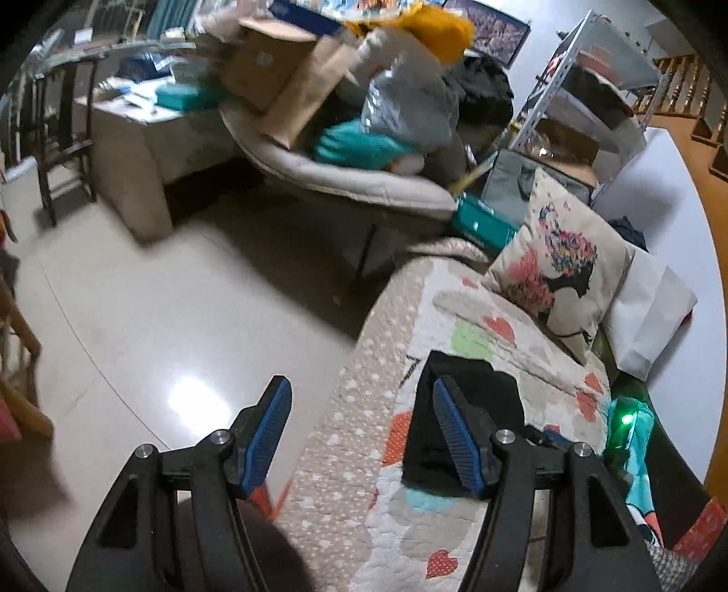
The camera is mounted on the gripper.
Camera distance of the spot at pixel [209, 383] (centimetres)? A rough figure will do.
60cm.

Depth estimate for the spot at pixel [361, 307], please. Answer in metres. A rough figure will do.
0.97m.

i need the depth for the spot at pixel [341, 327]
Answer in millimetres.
877mm.

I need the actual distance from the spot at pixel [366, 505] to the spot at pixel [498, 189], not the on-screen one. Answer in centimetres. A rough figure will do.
96cm.

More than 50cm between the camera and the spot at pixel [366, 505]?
Nope.

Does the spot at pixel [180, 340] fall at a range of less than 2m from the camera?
Yep.

